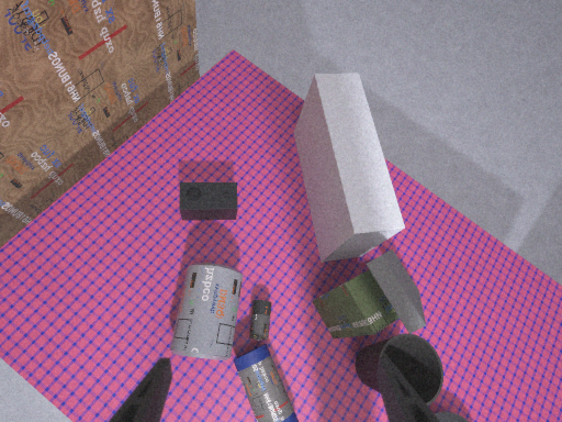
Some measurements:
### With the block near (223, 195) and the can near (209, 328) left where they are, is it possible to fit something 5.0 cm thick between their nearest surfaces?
Yes

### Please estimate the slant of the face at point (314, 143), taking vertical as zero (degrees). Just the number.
0

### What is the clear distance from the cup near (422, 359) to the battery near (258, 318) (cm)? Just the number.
12.6

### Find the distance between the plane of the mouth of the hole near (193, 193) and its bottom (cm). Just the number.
0.8

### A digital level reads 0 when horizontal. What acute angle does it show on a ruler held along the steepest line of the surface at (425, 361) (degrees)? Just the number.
83

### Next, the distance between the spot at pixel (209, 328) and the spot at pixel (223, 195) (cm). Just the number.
18.6

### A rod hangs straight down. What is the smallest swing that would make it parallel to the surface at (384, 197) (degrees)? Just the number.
90

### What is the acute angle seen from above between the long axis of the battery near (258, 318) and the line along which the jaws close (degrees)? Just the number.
85

